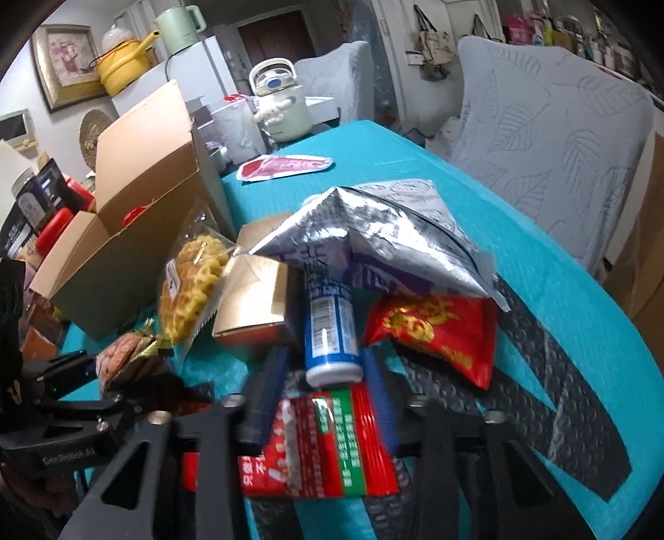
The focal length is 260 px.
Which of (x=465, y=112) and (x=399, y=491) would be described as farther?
(x=465, y=112)

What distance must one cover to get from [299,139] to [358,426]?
505 mm

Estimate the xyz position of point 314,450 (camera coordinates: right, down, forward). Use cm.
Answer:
(-0.5, 7.5, 9.7)

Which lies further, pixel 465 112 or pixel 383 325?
pixel 465 112

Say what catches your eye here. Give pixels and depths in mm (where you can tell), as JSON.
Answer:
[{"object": "table", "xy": [560, 290]}, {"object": "clear tub", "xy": [235, 132]}, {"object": "gold box", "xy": [253, 307], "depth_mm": 126}, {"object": "silver bag", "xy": [373, 244], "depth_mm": 99}, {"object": "cream kettle-shaped pot", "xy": [282, 104], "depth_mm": 381}, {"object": "red pouch", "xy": [440, 335], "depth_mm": 103}]

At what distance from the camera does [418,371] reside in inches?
4.68

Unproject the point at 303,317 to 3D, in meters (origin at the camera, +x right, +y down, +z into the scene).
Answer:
(-0.012, 0.019, 0.139)

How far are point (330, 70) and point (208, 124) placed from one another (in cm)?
36.6

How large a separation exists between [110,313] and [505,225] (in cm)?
37.8

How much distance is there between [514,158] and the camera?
33.0cm

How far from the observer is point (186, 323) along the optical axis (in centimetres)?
14.0

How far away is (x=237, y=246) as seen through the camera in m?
0.17

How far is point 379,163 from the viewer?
0.26 m

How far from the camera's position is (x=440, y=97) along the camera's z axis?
1435 millimetres

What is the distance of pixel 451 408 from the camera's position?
0.10 meters

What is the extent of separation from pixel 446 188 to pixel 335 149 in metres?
0.18

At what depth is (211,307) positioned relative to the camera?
13.9 centimetres

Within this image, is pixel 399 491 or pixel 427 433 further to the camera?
pixel 399 491
